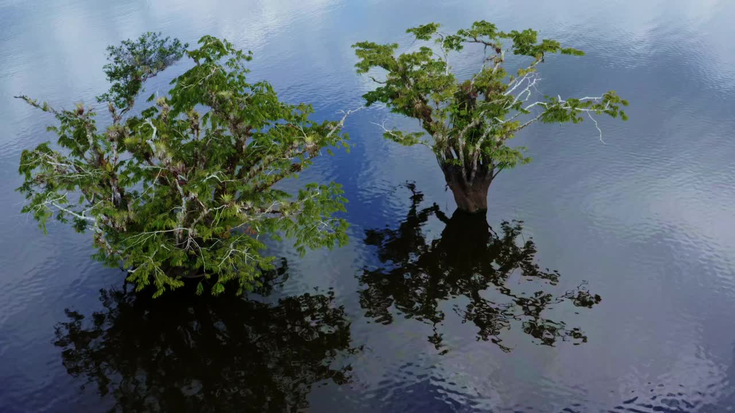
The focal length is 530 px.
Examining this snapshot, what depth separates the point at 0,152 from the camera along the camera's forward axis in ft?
167

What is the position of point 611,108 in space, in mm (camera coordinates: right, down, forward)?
(14043, -5674, 30531)

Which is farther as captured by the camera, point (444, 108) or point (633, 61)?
point (633, 61)

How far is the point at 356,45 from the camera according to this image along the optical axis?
34.6 metres

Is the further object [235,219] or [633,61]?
[633,61]

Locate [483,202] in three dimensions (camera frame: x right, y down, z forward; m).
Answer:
(7.94, -0.29, 36.19)

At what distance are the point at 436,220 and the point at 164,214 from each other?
18.4m

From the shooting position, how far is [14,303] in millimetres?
31703

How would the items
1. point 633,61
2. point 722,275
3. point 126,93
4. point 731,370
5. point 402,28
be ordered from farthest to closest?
point 402,28
point 633,61
point 126,93
point 722,275
point 731,370

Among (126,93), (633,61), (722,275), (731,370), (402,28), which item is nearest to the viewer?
(731,370)

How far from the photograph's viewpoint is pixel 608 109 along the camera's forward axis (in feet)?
98.5

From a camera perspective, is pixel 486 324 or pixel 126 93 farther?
pixel 126 93

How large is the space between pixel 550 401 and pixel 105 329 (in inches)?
912

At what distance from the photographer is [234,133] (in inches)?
1105

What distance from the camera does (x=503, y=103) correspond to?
3117cm

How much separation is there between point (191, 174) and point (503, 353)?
720 inches

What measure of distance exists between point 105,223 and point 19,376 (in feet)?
28.0

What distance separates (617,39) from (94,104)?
6083 centimetres

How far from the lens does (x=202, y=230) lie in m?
26.8

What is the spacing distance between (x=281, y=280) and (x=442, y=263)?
9893 millimetres

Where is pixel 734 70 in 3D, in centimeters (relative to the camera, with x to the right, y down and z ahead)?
(3706, -1373, 5356)

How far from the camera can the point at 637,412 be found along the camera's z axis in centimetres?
2288

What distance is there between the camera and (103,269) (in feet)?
110
